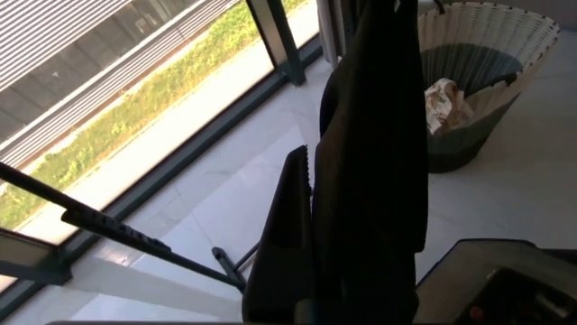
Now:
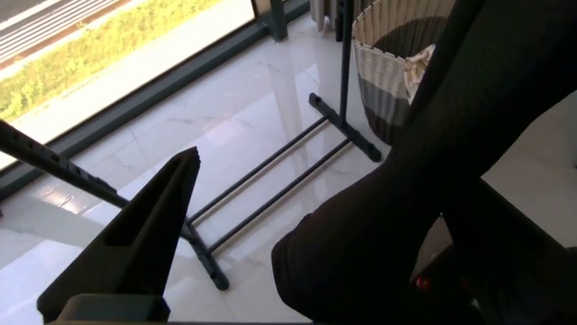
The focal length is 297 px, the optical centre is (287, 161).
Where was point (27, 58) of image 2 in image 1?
[80, 127]
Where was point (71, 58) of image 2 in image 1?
[115, 122]
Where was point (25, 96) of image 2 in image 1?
[79, 161]
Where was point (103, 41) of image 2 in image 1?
[140, 104]
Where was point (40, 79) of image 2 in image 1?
[90, 145]
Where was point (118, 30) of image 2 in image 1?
[153, 91]
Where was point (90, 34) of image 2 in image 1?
[130, 99]
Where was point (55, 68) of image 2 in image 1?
[102, 133]
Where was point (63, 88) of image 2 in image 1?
[110, 149]
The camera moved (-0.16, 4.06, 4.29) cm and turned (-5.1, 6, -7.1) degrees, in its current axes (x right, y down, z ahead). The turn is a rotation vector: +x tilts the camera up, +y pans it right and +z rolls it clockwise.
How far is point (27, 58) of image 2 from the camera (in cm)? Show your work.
Same point in image 1: (80, 127)
Lens distortion: small
Corrected for the turn = (80, 127) rotated by (5.1, -6, 7.1) degrees = (34, 66)
Disparity in y = 66 − 58 = 8 px, too small to triangulate
Depth ≈ 171.5 cm
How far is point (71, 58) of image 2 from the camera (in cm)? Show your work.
Same point in image 1: (115, 122)
Lens distortion: small
Corrected for the turn = (115, 122) rotated by (5.1, -6, 7.1) degrees = (75, 66)
Disparity in y = 66 − 58 = 8 px, too small to triangulate
Depth ≈ 183.0 cm
